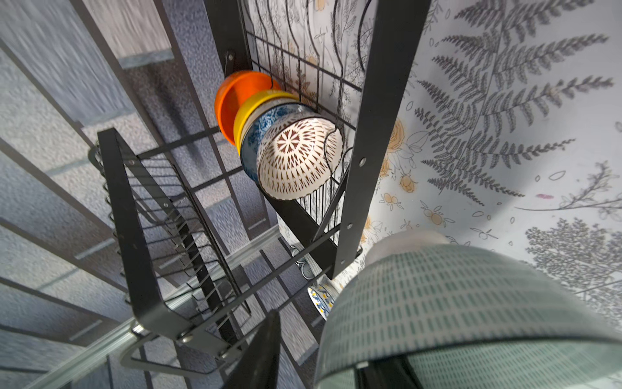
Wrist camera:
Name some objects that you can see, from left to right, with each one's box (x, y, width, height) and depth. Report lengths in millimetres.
orange bowl: [214, 70, 67, 76], 303 mm
yellow bowl: [233, 89, 62, 63], 256 mm
yellow bowl: [236, 97, 62, 58], 243 mm
blue patterned bowl: [240, 102, 73, 81], 247 mm
white brown patterned bowl: [257, 117, 86, 83], 313 mm
blue patterned bowl: [307, 285, 28, 35], 635 mm

